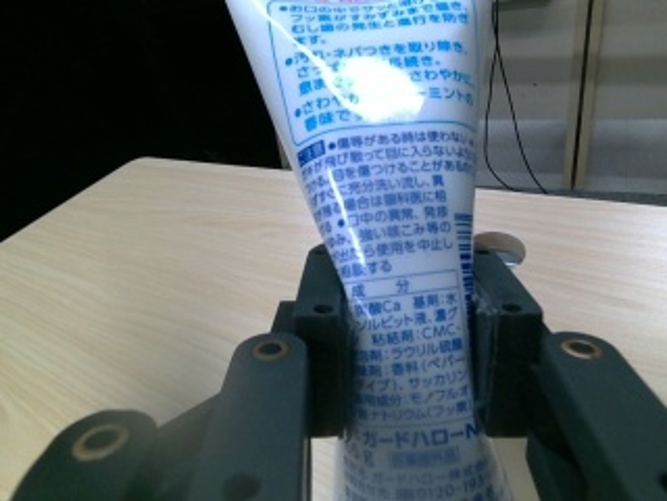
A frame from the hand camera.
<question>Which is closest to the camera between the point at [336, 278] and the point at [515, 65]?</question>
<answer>The point at [336, 278].</answer>
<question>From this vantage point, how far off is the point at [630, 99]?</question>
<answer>114.7 cm.</answer>
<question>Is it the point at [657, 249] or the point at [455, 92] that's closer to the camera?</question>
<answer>The point at [455, 92].</answer>
